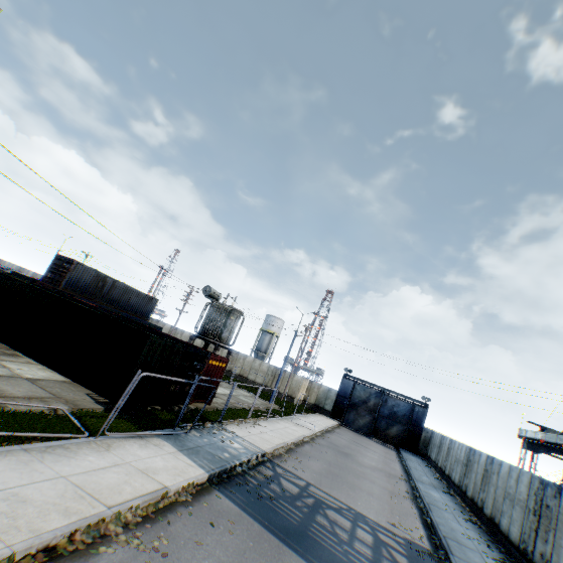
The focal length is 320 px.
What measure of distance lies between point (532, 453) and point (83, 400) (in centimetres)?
4303

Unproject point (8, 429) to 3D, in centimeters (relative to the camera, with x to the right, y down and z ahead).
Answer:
(-661, 362, 796)

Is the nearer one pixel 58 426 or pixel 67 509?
pixel 67 509

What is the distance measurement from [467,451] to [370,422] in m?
19.3

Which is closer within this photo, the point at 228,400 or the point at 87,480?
the point at 87,480

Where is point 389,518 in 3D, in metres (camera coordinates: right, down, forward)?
(4.30, 9.45, 12.33)

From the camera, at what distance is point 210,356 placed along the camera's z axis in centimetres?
1852

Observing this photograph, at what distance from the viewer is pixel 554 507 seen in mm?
10648

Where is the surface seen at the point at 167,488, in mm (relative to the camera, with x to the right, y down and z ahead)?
(-2782, 5123, 7855)

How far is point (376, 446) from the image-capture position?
32.3 m

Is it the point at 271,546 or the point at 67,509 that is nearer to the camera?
the point at 67,509

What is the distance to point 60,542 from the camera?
17.1 ft

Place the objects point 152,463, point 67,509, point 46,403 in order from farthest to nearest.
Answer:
point 46,403 > point 152,463 > point 67,509

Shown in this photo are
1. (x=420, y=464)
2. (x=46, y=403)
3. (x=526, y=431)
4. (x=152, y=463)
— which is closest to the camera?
(x=152, y=463)

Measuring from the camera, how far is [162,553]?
5867 millimetres

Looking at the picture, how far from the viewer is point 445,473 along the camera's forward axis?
84.8 feet

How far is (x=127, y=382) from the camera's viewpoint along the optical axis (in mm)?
13232

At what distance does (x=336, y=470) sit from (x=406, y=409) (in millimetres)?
26973

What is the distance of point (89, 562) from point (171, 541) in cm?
165

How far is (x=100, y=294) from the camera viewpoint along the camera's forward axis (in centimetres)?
3357

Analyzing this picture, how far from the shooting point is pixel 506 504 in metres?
14.1

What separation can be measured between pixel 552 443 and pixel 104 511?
121 feet

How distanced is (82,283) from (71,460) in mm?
28112
